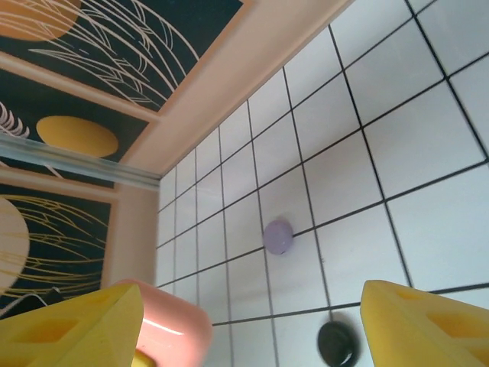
side-to-side offset of the lilac blob near column 277, row 233 from fingertips
(in metres) -> 0.044m to the right
Is the gripper going to be short of the lilac blob near column 277, row 233 even after moving 0.39m in the direction it points? -> no
